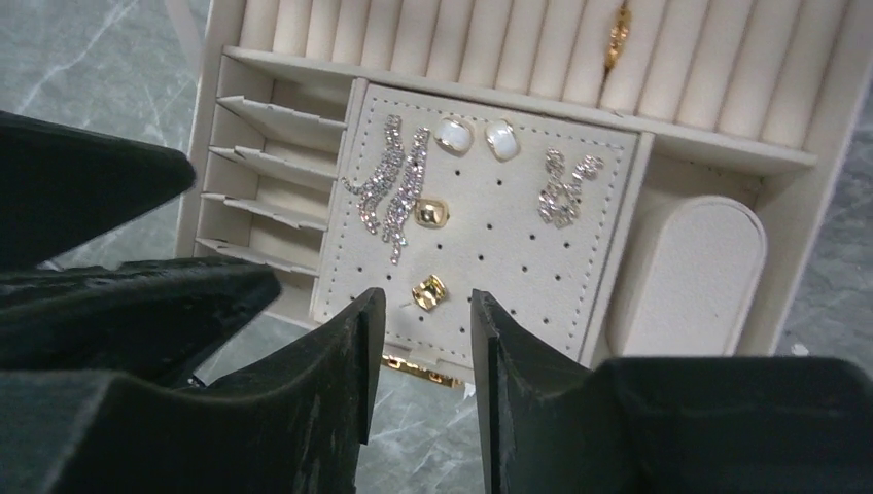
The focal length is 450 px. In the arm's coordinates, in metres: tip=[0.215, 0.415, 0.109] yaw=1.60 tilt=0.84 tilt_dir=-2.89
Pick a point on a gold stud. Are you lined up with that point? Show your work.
Gold stud: at (428, 293)
Where the gripper would land if lowered vertically: (441, 292)
Error right in the picture ≈ -0.005 m
Error up in the picture ≈ -0.001 m
Picture right, in the arm's axes = (cos(yaw), sin(yaw)) = (cos(1.60), sin(1.60)) = (-0.029, 1.000)
Picture up, in the arm's axes = (-sin(yaw), cos(yaw)) = (-1.000, -0.029)
Move = error right × picture right + error up × picture up = -0.005 × (-0.029, 1.000) + (-0.001) × (-1.000, -0.029) = (0.001, -0.005) m
New position = tip + move = (0.215, 0.415) + (0.001, -0.005) = (0.216, 0.410) m
Distance to move = √(0.001² + (-0.005)²) = 0.005 m
Lined up (within 0.02 m)? 0.005 < 0.02, so yes
